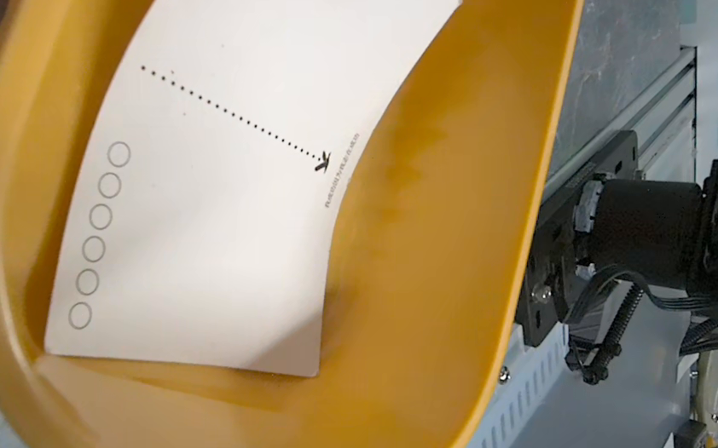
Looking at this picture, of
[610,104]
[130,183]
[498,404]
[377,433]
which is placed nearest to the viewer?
[130,183]

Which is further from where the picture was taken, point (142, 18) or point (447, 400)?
point (447, 400)

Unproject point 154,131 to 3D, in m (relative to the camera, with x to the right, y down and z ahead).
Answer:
(-0.053, -0.022, 0.141)

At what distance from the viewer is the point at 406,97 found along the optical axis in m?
0.22

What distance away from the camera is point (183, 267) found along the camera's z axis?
15.4 centimetres

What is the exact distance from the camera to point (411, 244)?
201 mm

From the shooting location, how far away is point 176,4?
13.8cm

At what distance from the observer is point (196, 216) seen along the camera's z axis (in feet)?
0.51

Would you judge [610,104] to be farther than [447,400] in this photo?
Yes

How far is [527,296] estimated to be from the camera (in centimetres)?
34.1

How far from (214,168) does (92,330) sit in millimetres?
51

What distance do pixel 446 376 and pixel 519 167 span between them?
6.6 cm

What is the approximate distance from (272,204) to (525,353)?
238 mm

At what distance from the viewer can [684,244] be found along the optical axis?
13.70 inches

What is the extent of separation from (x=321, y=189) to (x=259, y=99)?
0.04 meters

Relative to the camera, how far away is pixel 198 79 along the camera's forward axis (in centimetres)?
14.7

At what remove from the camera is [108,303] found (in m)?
0.14

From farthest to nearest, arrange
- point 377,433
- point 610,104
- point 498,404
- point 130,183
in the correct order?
point 610,104 > point 498,404 > point 377,433 > point 130,183

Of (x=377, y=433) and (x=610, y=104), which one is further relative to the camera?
(x=610, y=104)

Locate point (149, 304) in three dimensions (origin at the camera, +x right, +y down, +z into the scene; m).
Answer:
(-0.057, 0.020, 0.147)

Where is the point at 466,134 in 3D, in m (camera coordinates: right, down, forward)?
(0.035, -0.029, 0.202)

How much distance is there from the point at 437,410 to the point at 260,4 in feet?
0.39

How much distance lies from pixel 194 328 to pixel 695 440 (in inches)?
27.36
